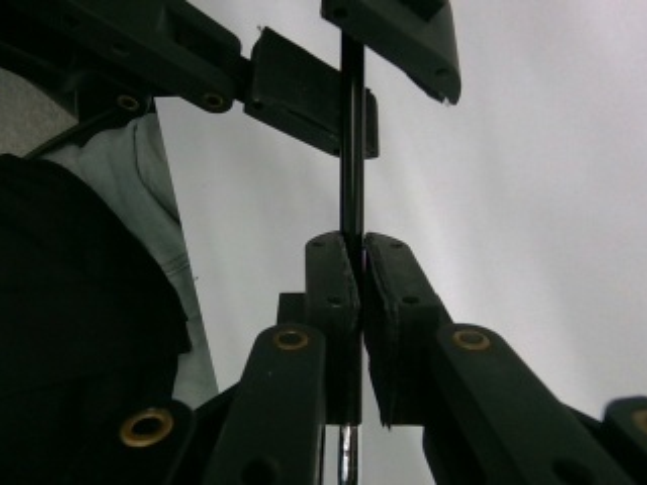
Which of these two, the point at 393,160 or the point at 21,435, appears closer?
the point at 393,160

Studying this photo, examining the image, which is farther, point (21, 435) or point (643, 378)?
point (21, 435)

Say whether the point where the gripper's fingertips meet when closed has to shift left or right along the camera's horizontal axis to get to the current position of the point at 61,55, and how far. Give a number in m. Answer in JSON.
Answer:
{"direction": "left", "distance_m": 0.066}

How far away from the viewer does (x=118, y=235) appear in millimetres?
298

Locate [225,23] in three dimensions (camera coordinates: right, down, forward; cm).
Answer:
(-4.8, -10.7, 21.3)

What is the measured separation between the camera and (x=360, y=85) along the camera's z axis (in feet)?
0.295

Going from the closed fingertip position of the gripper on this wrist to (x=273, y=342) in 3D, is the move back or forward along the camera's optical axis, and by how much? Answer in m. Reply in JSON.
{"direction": "back", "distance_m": 0.043}

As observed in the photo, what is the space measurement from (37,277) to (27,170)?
0.101m

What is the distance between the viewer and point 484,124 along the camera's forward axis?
178 millimetres

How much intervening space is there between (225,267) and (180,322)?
115 mm

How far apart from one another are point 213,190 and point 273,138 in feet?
0.122

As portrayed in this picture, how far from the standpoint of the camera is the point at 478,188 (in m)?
0.176

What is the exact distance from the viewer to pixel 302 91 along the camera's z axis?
115mm

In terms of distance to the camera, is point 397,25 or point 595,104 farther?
point 595,104

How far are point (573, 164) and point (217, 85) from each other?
0.136 meters

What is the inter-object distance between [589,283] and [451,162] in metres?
0.068

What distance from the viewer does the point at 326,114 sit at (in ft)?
0.386

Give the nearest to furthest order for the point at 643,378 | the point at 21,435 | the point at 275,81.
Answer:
the point at 275,81 → the point at 643,378 → the point at 21,435

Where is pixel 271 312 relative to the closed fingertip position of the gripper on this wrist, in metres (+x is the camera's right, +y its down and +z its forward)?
(-0.029, 0.024, 0.076)

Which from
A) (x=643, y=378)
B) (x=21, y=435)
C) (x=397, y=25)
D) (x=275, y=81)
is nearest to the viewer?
(x=397, y=25)

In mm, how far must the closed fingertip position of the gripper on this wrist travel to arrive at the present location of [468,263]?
79

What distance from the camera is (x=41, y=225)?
25.9cm

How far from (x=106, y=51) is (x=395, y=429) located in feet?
0.517

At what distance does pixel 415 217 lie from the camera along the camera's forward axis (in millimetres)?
180

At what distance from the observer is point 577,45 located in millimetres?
174

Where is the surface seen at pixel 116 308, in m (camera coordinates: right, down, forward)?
(-0.125, 0.040, 0.262)

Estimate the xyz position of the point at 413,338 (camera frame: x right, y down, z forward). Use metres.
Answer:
(0.015, 0.016, 0.074)
